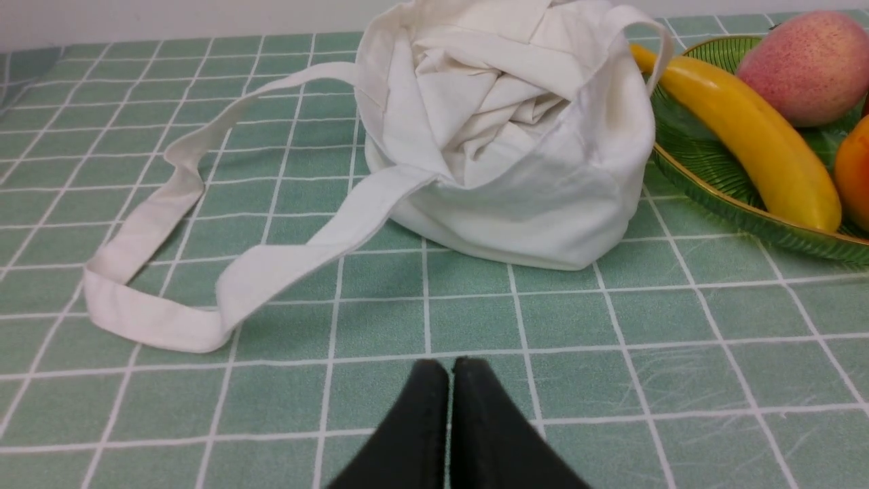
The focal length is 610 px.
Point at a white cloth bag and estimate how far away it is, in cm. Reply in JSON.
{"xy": [505, 107], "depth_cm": 43.1}
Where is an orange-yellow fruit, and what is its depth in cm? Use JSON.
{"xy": [849, 195], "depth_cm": 33.4}
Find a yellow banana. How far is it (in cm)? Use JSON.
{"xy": [783, 165], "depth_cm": 34.3}
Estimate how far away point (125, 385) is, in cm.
28.9
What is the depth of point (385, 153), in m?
0.344
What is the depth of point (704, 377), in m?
0.285
